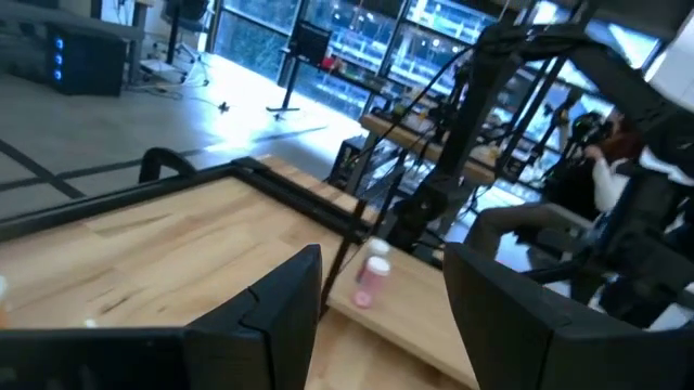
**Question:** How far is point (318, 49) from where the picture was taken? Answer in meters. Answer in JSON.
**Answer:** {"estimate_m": 3.771}

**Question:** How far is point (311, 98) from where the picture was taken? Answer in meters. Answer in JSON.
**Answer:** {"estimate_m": 4.451}

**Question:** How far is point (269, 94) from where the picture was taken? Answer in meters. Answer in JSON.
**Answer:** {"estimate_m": 4.666}

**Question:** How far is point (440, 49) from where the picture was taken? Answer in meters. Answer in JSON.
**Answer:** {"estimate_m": 3.817}

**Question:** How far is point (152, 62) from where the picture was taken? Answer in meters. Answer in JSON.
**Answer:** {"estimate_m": 3.739}

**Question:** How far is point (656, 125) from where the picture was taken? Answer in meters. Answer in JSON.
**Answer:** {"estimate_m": 0.408}

